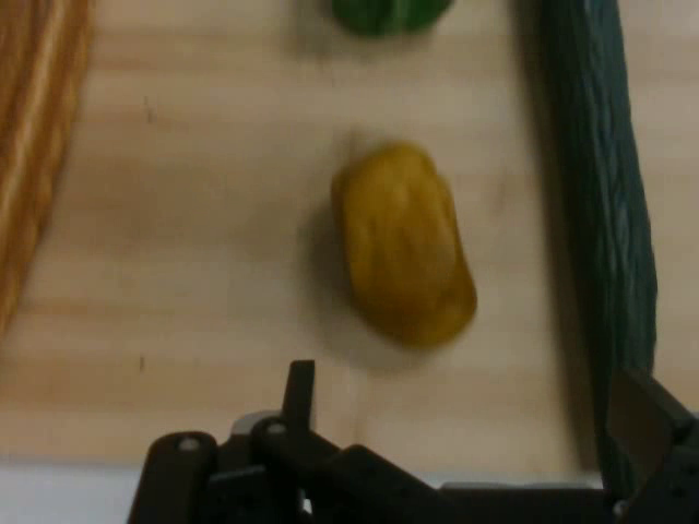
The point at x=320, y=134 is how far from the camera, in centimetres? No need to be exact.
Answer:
roughly 35cm
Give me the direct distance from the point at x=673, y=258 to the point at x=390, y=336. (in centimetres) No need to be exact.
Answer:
roughly 15cm
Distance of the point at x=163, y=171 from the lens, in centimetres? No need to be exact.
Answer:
roughly 35cm
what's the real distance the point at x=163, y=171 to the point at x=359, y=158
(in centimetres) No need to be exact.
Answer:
roughly 10cm
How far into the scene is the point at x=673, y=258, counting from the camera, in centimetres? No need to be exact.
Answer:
roughly 34cm
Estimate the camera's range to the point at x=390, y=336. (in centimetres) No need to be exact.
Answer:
roughly 32cm
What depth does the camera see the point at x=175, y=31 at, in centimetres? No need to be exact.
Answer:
roughly 36cm
